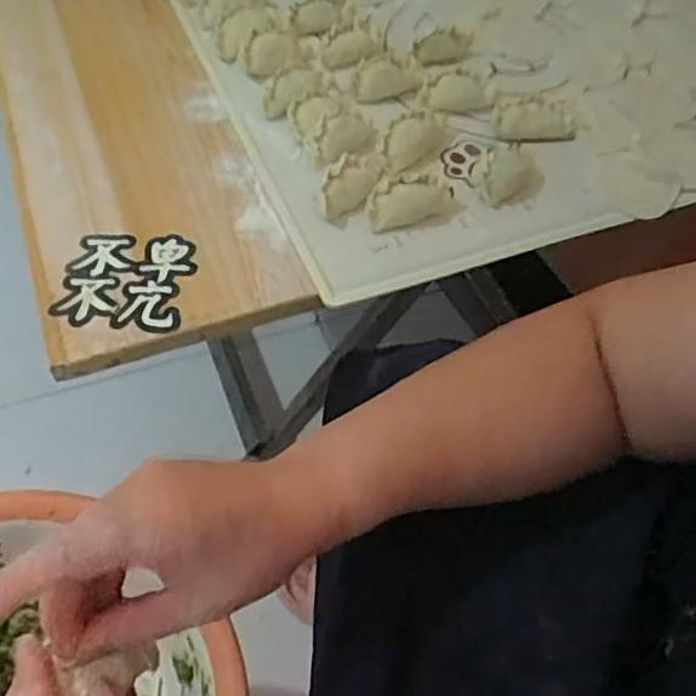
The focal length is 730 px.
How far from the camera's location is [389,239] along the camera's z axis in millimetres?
464

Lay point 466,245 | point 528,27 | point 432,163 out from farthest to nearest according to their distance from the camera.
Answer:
point 528,27 → point 432,163 → point 466,245

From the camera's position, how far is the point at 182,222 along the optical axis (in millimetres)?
471

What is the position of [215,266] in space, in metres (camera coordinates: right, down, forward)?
(-0.082, -0.050, 0.448)

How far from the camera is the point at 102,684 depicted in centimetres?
29.7

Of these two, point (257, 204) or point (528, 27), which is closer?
point (257, 204)

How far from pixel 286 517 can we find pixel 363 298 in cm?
16.8

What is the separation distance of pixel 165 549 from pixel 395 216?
0.876ft

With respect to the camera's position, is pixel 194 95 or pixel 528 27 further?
pixel 528 27

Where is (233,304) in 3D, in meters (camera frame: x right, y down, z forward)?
(-0.068, -0.025, 0.430)

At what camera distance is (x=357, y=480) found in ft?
1.108

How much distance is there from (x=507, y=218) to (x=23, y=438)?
2.374 ft

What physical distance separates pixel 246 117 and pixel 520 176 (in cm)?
20.0

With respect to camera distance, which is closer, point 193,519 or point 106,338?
point 193,519

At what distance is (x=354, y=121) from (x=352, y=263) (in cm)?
11.5

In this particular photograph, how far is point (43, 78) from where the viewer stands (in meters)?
0.541

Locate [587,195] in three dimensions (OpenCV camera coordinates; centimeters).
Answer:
(16.3, -10.4, 49.5)

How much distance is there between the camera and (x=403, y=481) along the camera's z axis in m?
0.353

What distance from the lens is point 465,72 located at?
0.544 m

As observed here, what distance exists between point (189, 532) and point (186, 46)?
1.456ft

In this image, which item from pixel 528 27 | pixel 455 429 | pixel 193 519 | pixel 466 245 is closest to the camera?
pixel 193 519

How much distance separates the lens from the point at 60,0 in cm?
61.0

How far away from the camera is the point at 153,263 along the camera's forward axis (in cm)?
44.6
